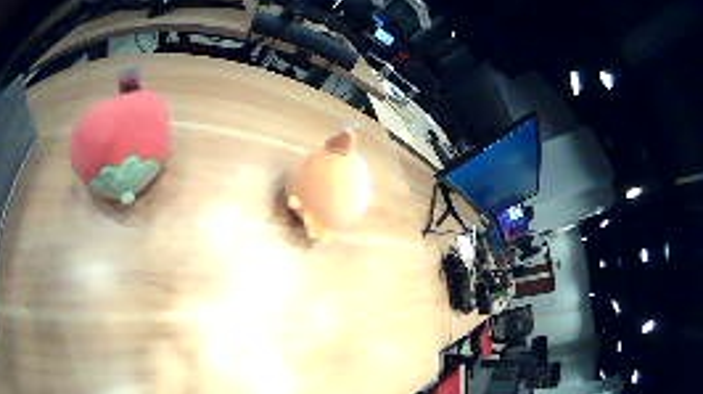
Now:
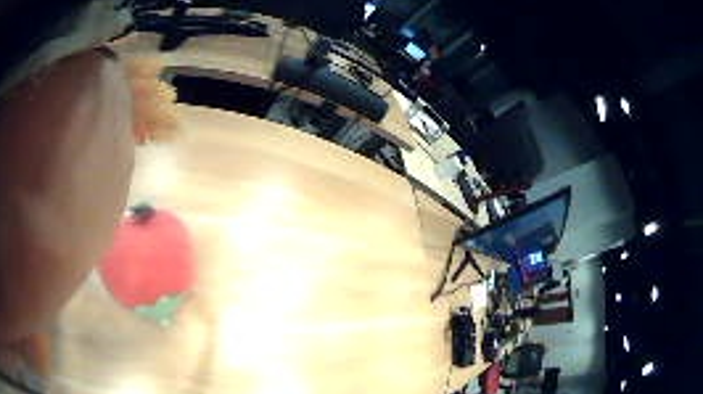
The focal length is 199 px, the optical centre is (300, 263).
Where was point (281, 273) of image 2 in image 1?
[264, 174]
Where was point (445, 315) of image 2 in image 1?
[436, 255]
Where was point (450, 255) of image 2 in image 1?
[433, 197]
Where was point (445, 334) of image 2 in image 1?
[439, 274]
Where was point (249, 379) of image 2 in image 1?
[231, 285]
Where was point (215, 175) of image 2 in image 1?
[195, 95]
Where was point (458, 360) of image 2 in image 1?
[457, 301]
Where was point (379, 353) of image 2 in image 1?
[379, 271]
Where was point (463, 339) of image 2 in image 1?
[459, 277]
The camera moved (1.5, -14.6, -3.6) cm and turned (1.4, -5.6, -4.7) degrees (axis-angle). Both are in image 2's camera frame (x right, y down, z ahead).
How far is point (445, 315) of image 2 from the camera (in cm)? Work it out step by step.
Same point in image 1: (436, 255)
Lens distortion: too large to triangulate
Depth ≈ 57.4 cm
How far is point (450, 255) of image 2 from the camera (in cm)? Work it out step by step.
Same point in image 1: (433, 197)
Lens distortion: too large to triangulate
Depth ≈ 65.8 cm
